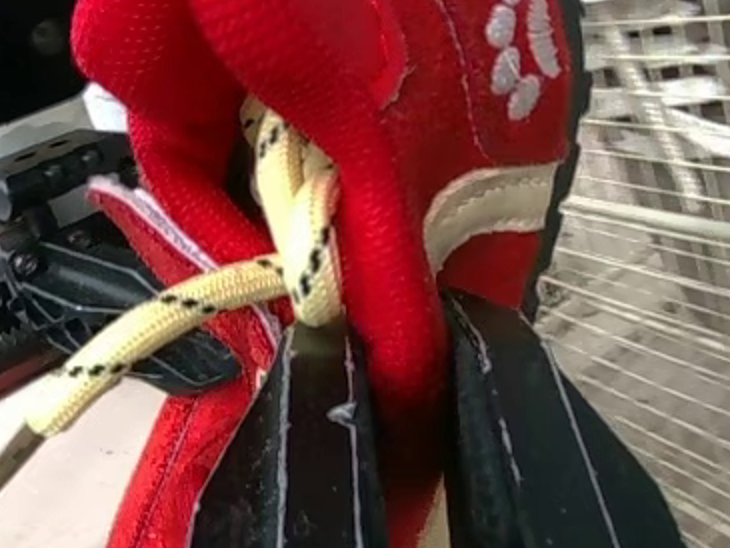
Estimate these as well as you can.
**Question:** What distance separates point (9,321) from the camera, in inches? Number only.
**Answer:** 7

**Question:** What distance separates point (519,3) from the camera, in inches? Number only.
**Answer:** 4

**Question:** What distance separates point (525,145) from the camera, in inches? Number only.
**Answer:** 4

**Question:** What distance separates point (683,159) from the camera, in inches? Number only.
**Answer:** 10

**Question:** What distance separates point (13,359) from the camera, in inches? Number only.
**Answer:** 7

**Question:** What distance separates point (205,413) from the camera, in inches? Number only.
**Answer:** 5

